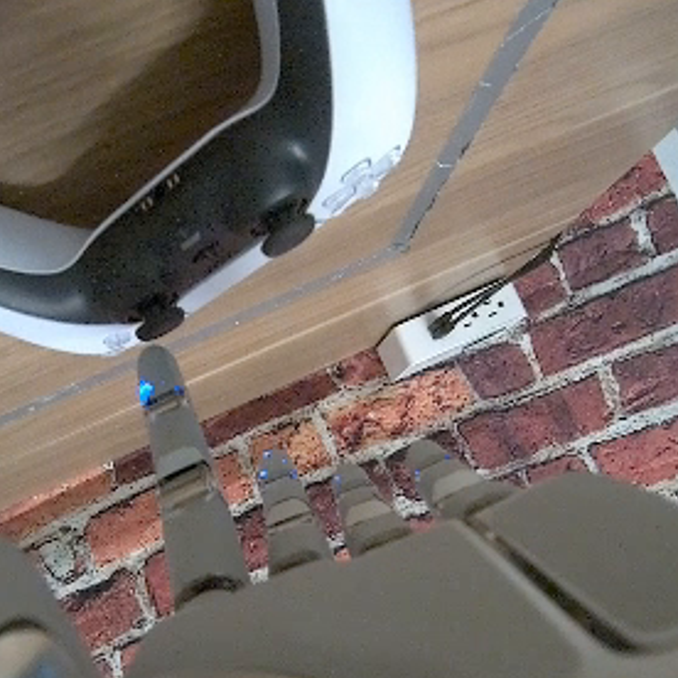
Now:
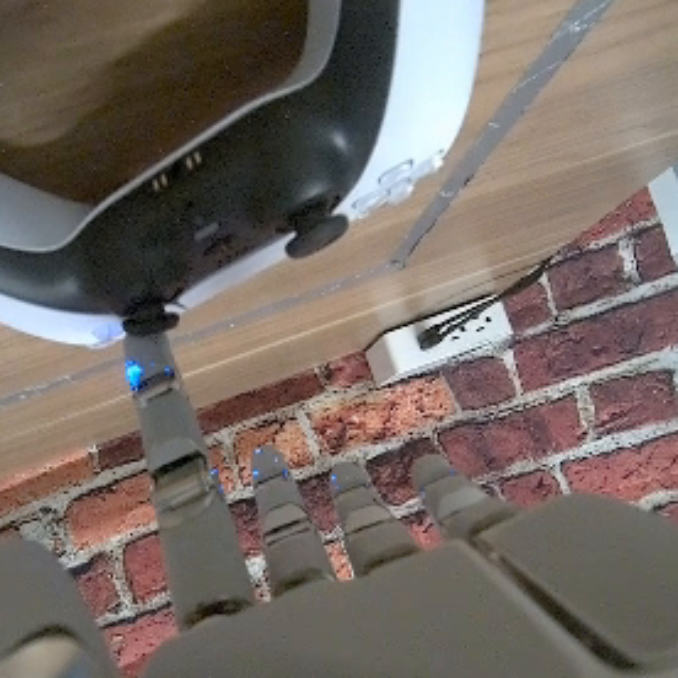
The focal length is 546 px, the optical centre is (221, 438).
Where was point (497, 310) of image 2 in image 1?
[509, 294]
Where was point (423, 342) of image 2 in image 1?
[435, 332]
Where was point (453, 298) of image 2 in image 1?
[462, 284]
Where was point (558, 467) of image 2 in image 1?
[587, 451]
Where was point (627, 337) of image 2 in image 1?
[648, 311]
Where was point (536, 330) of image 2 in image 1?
[551, 312]
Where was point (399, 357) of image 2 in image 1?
[411, 349]
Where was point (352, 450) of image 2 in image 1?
[370, 448]
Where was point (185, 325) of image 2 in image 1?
[189, 325]
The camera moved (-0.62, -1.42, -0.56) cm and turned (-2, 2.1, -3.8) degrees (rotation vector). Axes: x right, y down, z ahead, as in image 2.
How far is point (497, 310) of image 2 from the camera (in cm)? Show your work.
In image 1: (509, 294)
Lens distortion: small, but non-square pixels can throw off triangulation
Depth ≈ 57.6 cm
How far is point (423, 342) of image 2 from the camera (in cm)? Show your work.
In image 1: (435, 332)
Lens distortion: small, but non-square pixels can throw off triangulation
Depth ≈ 57.1 cm
